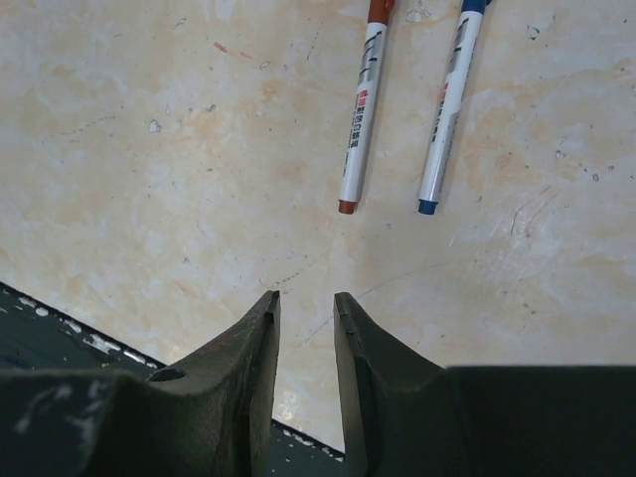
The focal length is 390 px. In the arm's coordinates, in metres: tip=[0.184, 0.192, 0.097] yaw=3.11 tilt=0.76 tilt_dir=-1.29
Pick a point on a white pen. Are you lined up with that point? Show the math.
White pen: at (451, 103)
Going straight down, the gripper lands at: (351, 253)
Gap right in the image ≈ 0.052 m
Gap up in the image ≈ 0.082 m
Image right, in the arm's axes = (cos(yaw), sin(yaw)) = (cos(3.11), sin(3.11)) = (-1.000, 0.032)
Image up, in the arm's axes = (-sin(yaw), cos(yaw)) = (-0.032, -1.000)
Move = gap right × image right + gap up × image up = 0.052 × (-1.000, 0.032) + 0.082 × (-0.032, -1.000) = (-0.055, -0.080) m
New position = tip + move = (0.184, 0.192) + (-0.055, -0.080) = (0.129, 0.112) m
Length of the move = √((-0.055)² + (-0.080)²) = 0.097 m
Lined up (within 0.02 m)? 0.097 ≥ 0.02, so no
